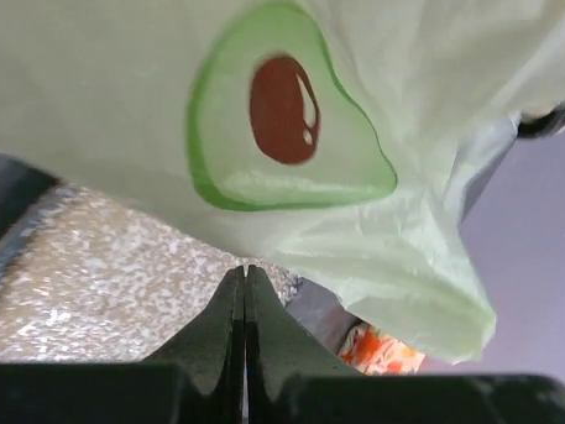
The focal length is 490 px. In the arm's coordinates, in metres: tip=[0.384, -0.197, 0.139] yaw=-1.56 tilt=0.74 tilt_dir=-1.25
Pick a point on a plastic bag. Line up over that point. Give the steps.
Plastic bag: pixel (184, 113)
Where the gripper would land: (103, 162)
Error right in the image ≈ 0.034 m
Error up in the image ≈ 0.017 m
Image right, in the arm's axes = (cos(yaw), sin(yaw)) = (cos(-1.56), sin(-1.56)) = (0.011, -1.000)
Image up, in the arm's axes = (-sin(yaw), cos(yaw)) = (1.000, 0.011)
Move = error right · image right + error up · image up = 0.034 · (0.011, -1.000) + 0.017 · (1.000, 0.011) = (0.017, -0.034) m
New position = tip + move = (0.384, -0.197) + (0.017, -0.034) = (0.401, -0.231) m
Length of the move = √(0.017² + (-0.034)²) = 0.038 m
Lined up already (within 0.02 m)? 0.038 ≥ 0.02, so no
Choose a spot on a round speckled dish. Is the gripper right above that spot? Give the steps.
Round speckled dish: pixel (88, 282)
Where the gripper would land: (103, 162)
Error right in the image ≈ -0.011 m
Error up in the image ≈ -0.089 m
Image right, in the arm's axes = (cos(yaw), sin(yaw)) = (cos(-1.56), sin(-1.56)) = (0.011, -1.000)
Image up, in the arm's axes = (-sin(yaw), cos(yaw)) = (1.000, 0.011)
Move = error right · image right + error up · image up = -0.011 · (0.011, -1.000) + (-0.089) · (1.000, 0.011) = (-0.089, 0.010) m
New position = tip + move = (0.384, -0.197) + (-0.089, 0.010) = (0.295, -0.187) m
Length of the move = √((-0.089)² + 0.010²) = 0.090 m
Lined up (within 0.02 m)? 0.090 ≥ 0.02, so no
